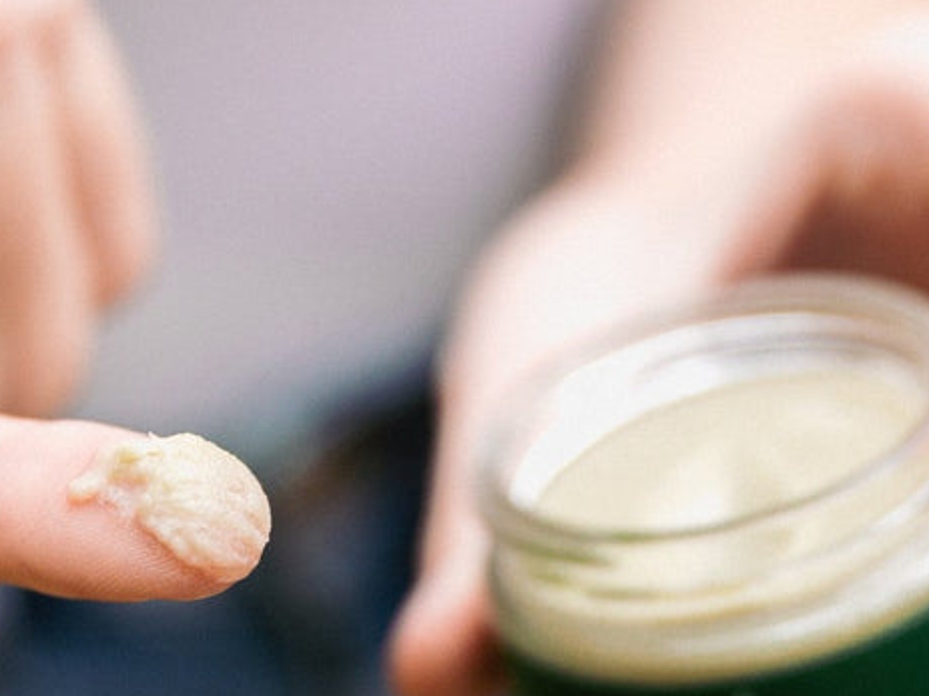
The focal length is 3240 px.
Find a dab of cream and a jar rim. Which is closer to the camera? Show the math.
Dab of cream: at (183, 500), depth ≈ 30.0 cm
Jar rim: at (699, 345), depth ≈ 41.1 cm
Comparison: 30.0 < 41.1
Answer: dab of cream
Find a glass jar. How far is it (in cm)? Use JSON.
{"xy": [765, 614], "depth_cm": 36.9}
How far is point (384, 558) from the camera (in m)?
0.474
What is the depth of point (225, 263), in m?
0.466
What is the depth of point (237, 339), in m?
0.472
